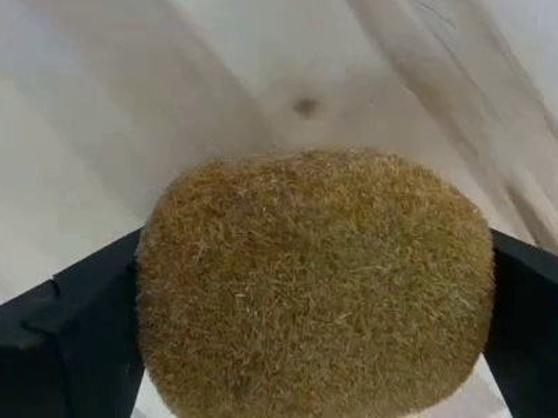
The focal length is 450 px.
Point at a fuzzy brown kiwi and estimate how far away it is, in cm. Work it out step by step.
Position in the image: (316, 254)
Edges: (140, 284), (492, 284)
Span in pixels = 492 - 140 = 352 px
Physical span ≈ 6.0 cm
Distance from the camera = focal length * physical span / span in pixels = 450 * 6.0 / 352 = 7.7 cm
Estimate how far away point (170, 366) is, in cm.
7.4
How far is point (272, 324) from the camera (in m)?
0.07
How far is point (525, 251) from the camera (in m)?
0.09
